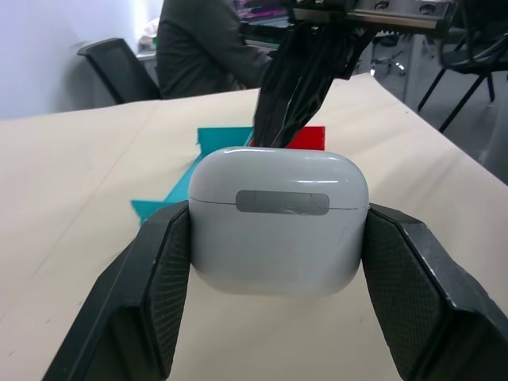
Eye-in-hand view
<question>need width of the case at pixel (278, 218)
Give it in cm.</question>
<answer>4.9 centimetres</answer>
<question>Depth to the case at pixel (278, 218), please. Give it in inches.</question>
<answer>3.4 inches</answer>
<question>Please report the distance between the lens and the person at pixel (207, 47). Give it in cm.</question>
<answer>90.1 centimetres</answer>
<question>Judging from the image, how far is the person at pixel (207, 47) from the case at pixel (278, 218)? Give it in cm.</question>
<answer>93.1 centimetres</answer>
